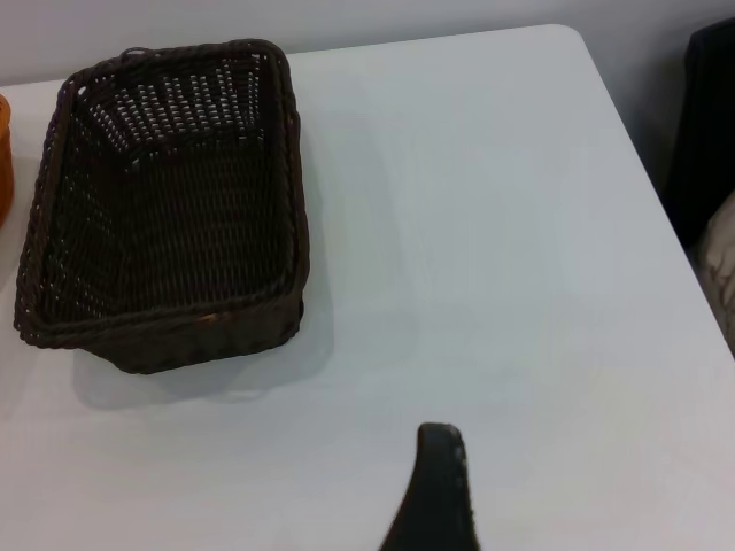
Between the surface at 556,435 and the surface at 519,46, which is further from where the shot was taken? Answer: The surface at 519,46
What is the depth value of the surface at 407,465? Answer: Roughly 18.8 in
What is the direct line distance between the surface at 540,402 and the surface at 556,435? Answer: Roughly 1.0 in
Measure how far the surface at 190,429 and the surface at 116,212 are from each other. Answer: Roughly 8.2 in
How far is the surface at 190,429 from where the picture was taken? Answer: Roughly 19.6 in
